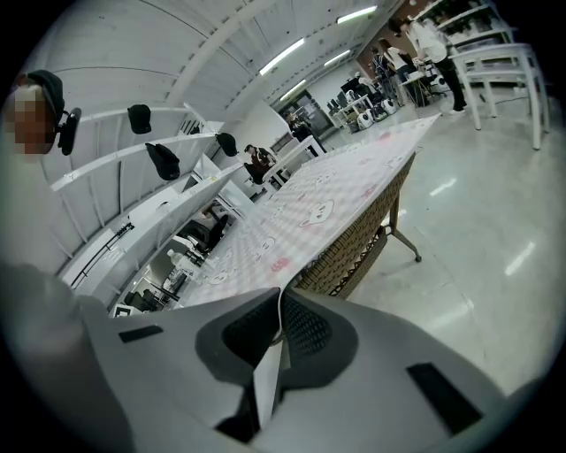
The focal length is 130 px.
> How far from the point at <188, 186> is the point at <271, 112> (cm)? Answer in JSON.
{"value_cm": 349.0}
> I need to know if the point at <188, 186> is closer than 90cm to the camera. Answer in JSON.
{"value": false}
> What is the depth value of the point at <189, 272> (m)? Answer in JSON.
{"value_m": 0.523}
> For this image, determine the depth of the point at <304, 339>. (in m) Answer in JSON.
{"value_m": 0.076}
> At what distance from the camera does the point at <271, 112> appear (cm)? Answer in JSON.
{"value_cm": 319.3}
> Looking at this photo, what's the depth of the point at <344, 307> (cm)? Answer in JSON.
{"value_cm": 7.4}
